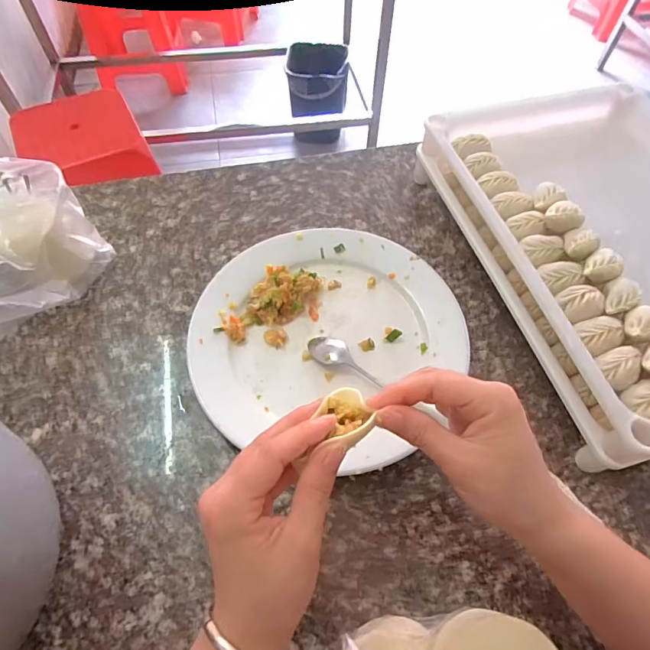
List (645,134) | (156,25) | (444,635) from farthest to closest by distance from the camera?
(156,25) > (645,134) > (444,635)

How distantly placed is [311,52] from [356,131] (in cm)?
33.9

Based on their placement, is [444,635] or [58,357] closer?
[444,635]

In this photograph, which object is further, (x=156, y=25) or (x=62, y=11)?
(x=62, y=11)

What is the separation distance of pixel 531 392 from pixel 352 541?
0.205m

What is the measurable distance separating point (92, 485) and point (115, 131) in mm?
914

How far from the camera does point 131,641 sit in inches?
12.02

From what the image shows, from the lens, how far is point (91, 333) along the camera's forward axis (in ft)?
1.411

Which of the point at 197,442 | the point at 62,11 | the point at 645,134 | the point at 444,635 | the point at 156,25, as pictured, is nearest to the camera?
the point at 444,635

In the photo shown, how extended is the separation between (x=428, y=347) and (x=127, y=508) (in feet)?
0.937

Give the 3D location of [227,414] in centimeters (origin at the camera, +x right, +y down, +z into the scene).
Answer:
(-8.1, 7.4, 37.0)

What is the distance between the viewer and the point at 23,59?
1.475 m

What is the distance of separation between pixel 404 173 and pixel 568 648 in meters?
0.484

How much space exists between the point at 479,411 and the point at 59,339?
15.21 inches

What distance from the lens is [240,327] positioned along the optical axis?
412 millimetres

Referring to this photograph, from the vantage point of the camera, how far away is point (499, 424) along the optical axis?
24.6cm

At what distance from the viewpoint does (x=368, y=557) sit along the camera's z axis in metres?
0.334

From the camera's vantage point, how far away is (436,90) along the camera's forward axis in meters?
2.558

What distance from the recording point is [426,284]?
438 mm

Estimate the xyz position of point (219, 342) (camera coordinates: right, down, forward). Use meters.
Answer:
(-0.096, 0.016, 0.406)

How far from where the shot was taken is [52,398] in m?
0.396

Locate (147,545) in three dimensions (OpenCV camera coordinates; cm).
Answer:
(-13.5, 16.7, 33.6)

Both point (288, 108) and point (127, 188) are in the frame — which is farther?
point (288, 108)
